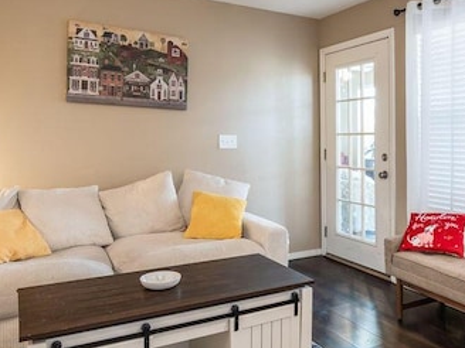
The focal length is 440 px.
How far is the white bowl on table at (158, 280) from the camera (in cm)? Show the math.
Edges: (139, 282), (181, 278)
True span ≈ 19.6 cm
Span in pixels = √((181 − 139)² + (282 − 278)²) = 42 px
Depth = focal length × true span ÷ span in pixels = 440 × 19.6 ÷ 42 = 205.3 cm
